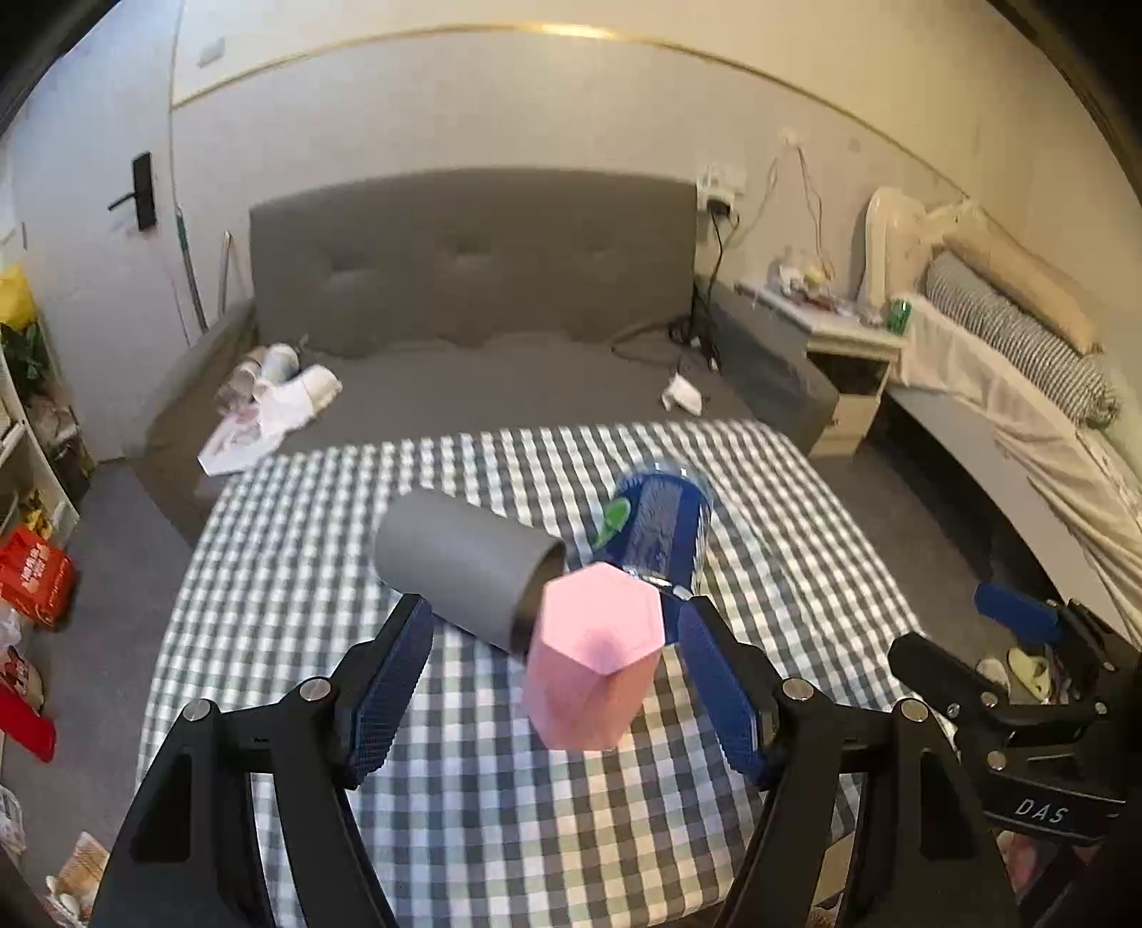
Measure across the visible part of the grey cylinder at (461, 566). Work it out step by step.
Real size ≈ 6.6 cm
Edge pixels: (439, 616), (487, 510)
Size in pixels = √((487 − 439)² + (616 − 510)²) = 116 px
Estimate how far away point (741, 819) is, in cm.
16.7
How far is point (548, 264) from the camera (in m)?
0.964
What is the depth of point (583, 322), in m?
1.053
